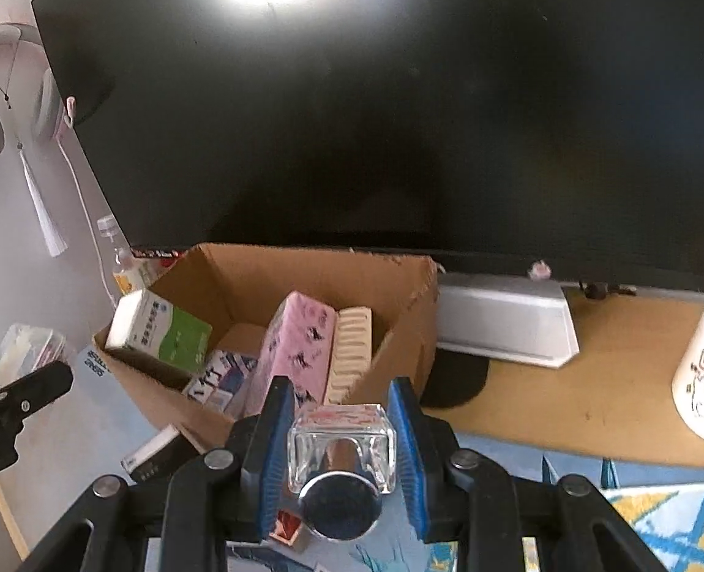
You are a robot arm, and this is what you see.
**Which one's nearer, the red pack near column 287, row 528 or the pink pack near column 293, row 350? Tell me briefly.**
It looks like the red pack is nearer.

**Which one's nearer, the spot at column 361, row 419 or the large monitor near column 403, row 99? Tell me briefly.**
It looks like the spot at column 361, row 419 is nearer.

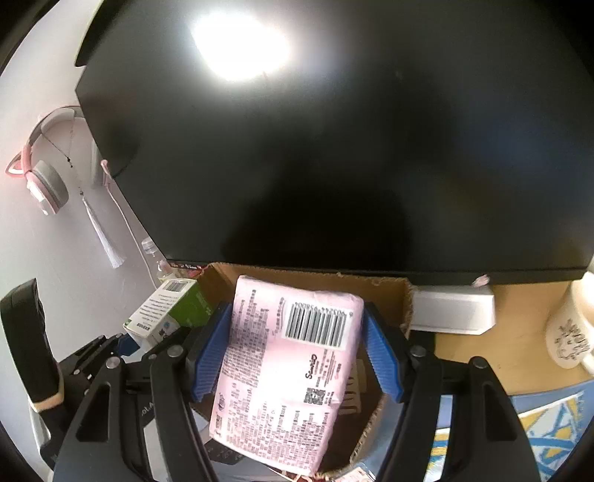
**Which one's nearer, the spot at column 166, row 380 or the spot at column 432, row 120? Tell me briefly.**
It looks like the spot at column 166, row 380 is nearer.

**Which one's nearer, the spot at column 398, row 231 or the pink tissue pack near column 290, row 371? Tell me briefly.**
It looks like the pink tissue pack near column 290, row 371 is nearer.

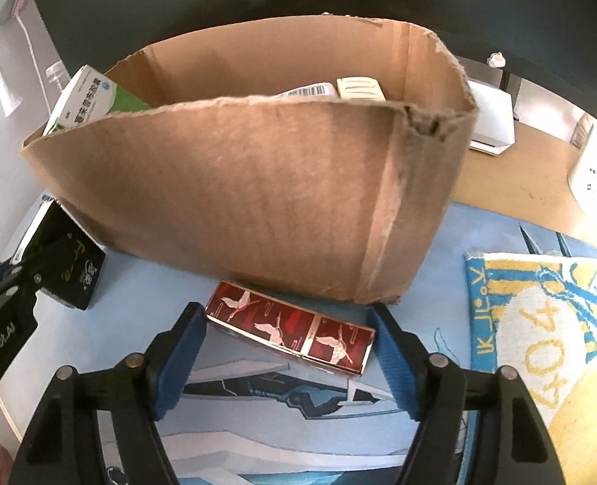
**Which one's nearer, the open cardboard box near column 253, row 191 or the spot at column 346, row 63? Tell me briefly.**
It looks like the open cardboard box near column 253, row 191 is nearer.

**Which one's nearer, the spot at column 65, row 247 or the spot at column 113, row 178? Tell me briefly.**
It looks like the spot at column 113, row 178 is nearer.

